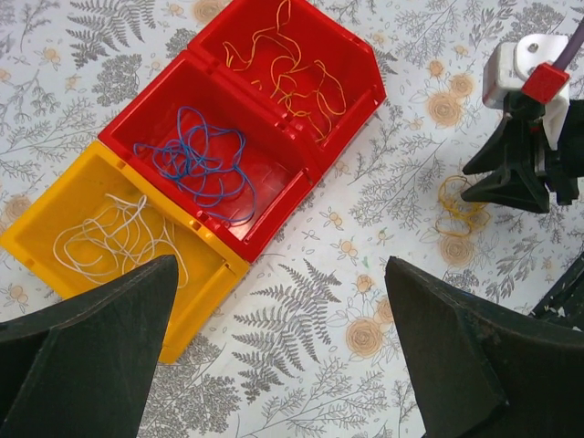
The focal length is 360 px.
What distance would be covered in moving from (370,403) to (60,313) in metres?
0.362

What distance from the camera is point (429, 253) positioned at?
40.4 cm

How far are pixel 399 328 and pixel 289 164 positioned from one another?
0.273m

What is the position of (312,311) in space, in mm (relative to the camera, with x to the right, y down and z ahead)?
(30, 95, 383)

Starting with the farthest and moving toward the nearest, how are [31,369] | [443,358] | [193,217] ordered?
[193,217] > [443,358] > [31,369]

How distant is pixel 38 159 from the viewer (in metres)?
0.391

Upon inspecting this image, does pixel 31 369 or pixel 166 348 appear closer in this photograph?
pixel 31 369

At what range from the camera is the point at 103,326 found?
89 mm

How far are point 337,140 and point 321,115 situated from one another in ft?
0.194

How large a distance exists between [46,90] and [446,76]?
0.479 meters

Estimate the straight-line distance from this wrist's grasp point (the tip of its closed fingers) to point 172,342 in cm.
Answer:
22.6

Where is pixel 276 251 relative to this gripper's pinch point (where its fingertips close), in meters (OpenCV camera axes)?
(-0.007, 0.014, 0.242)

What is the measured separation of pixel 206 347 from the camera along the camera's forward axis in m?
0.369

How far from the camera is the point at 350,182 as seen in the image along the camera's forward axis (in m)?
0.412

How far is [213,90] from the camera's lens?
1.157 ft

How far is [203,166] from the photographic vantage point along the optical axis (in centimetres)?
37.0

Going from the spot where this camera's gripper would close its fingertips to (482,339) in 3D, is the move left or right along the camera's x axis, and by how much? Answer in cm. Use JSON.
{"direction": "right", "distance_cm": 4.5}

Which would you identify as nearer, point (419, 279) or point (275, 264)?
point (419, 279)

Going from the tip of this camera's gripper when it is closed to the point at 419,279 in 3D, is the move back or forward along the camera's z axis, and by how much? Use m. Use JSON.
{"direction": "back", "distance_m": 0.035}

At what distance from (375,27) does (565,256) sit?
14.18 inches

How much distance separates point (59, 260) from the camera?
323mm

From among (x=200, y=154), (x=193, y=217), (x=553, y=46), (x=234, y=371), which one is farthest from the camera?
(x=200, y=154)

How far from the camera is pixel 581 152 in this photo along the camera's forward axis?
10.68 inches

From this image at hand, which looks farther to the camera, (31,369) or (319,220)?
(319,220)

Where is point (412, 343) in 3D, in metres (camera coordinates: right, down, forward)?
(0.042, 0.040, 0.118)

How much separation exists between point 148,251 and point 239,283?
0.101m

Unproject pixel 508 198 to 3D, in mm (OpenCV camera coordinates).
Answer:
(218, -23, 346)
